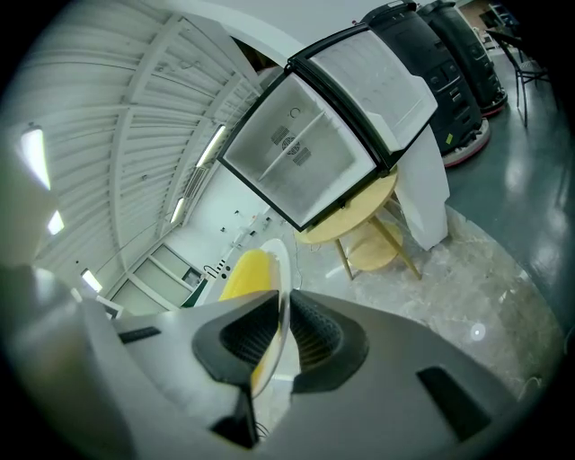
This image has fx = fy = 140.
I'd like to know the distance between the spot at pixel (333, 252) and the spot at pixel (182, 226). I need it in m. Somewhere around 5.687 m.
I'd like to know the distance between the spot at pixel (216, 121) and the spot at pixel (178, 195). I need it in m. Somewhere around 2.433 m.
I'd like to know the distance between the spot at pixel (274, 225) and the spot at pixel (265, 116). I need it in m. Somewhere around 3.244 m.
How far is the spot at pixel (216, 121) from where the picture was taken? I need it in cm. The spot at pixel (216, 121) sits about 228.1 cm away.
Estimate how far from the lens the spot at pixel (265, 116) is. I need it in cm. Its depth is about 44.3 cm.
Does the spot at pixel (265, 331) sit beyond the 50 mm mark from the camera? yes
